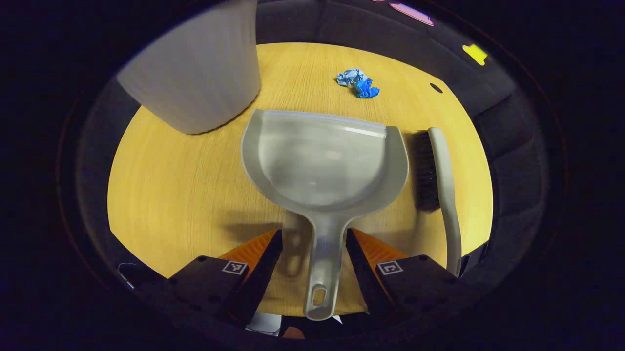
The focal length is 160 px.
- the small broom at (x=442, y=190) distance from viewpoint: 146mm.
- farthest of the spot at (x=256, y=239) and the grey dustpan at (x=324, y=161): The grey dustpan at (x=324, y=161).
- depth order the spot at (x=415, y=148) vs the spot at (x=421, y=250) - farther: The spot at (x=415, y=148).
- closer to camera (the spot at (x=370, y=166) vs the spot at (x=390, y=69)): The spot at (x=370, y=166).
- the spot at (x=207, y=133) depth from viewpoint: 197mm.
